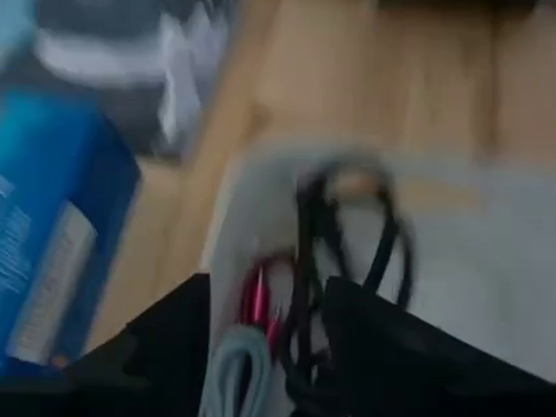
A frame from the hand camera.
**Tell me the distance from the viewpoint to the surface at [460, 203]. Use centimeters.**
approximately 24.5cm

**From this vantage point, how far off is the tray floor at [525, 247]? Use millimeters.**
approximately 234mm

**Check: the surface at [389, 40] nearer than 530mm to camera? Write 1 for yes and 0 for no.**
1

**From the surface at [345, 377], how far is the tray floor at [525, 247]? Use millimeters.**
approximately 181mm

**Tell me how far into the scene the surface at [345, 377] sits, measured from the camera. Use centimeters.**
approximately 9.3cm

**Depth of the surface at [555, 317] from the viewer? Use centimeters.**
approximately 21.9cm

